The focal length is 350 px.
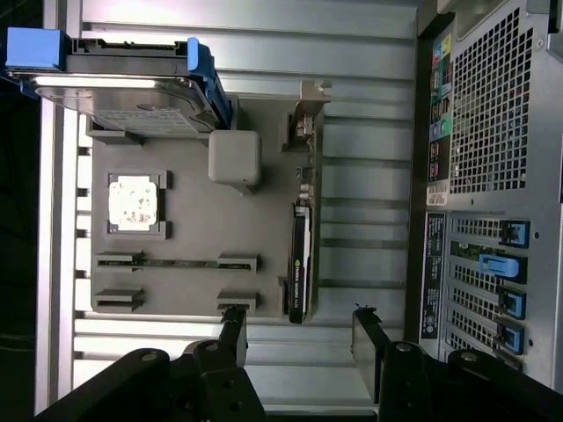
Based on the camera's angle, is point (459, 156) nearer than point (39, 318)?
Yes

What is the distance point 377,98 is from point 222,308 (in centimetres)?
24.8

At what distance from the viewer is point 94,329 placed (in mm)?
338

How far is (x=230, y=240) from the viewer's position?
33.1cm

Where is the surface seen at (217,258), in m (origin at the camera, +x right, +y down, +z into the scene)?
(-0.056, 0.039, 0.307)

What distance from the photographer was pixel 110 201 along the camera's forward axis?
12.28 inches

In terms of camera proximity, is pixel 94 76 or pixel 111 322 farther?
pixel 111 322

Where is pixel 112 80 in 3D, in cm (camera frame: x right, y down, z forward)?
(-8.9, -7.1, 18.1)

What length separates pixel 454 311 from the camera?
0.303 metres

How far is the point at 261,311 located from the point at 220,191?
0.400ft

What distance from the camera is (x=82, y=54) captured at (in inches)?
7.04

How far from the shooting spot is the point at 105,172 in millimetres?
315

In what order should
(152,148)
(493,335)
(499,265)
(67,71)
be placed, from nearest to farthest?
(67,71) < (499,265) < (493,335) < (152,148)

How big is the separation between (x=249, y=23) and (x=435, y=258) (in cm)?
28.6

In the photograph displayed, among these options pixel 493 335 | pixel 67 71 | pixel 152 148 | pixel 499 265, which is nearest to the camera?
pixel 67 71

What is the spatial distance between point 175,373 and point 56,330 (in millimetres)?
316

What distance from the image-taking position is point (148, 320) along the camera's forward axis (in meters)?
0.338

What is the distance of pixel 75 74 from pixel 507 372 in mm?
221

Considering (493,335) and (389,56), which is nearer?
(493,335)

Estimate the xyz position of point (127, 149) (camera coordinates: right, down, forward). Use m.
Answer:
(-0.144, -0.063, 0.325)

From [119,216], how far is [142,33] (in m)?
0.178

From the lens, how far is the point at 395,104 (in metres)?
0.336

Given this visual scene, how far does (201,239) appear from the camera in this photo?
330mm
